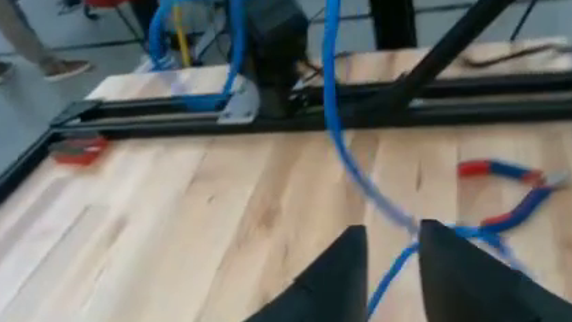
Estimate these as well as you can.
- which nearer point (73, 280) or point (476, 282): Point (476, 282)
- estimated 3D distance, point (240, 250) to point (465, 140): 27 centimetres
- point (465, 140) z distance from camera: 47 centimetres
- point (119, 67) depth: 283 centimetres
